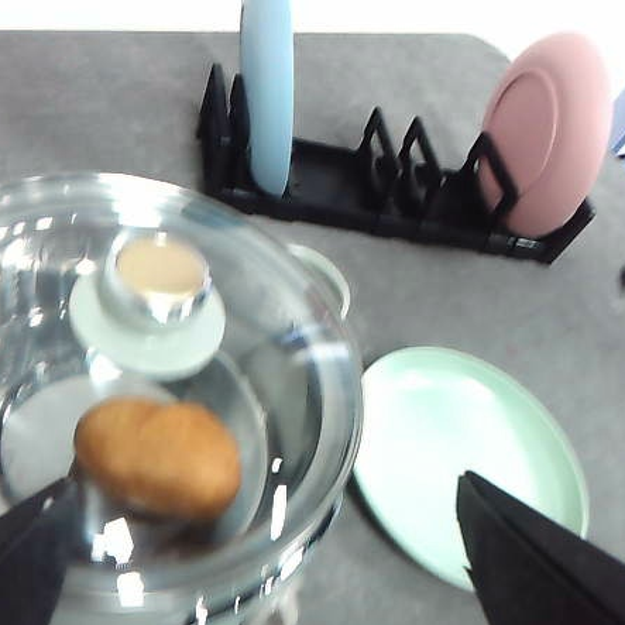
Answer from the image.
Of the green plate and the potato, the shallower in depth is the potato.
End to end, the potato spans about 9 cm.
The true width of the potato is 6 cm.
